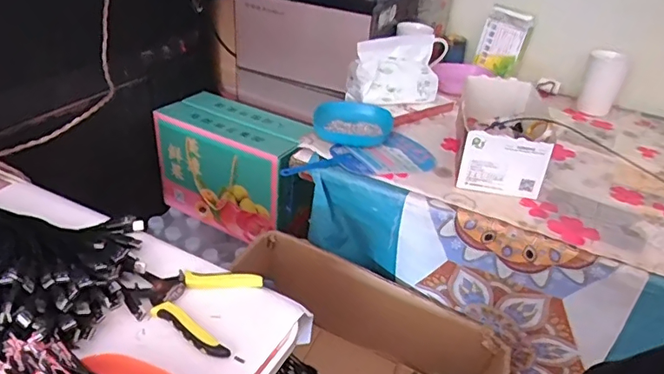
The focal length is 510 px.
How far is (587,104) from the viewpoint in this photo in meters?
1.112

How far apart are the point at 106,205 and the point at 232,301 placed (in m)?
0.613

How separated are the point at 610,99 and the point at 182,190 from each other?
942 mm

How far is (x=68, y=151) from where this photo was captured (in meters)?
0.966

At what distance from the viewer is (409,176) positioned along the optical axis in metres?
0.773

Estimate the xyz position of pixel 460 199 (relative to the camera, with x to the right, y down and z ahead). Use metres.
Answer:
(0.187, 0.018, 0.739)

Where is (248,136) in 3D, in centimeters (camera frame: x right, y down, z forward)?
(-16.4, -9.8, 99.0)

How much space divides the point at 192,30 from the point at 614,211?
2.835ft

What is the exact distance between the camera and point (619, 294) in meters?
0.642

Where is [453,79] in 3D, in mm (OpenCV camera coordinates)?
(260, -230, 1084)

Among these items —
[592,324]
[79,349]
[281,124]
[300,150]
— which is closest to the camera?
[79,349]

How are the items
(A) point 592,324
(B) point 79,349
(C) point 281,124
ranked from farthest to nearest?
(C) point 281,124 → (A) point 592,324 → (B) point 79,349

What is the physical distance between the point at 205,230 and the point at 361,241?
451mm

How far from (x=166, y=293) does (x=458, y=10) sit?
842mm

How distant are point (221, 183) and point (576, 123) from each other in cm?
71.4

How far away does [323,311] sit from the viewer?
0.887 metres

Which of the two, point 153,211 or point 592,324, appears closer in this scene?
point 592,324

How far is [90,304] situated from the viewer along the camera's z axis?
0.518 metres

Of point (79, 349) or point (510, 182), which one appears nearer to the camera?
point (79, 349)

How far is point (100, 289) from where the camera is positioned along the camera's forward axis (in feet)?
1.732

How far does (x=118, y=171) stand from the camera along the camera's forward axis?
1.039m

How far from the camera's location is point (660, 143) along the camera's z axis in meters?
0.933

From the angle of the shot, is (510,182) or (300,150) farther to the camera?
(300,150)
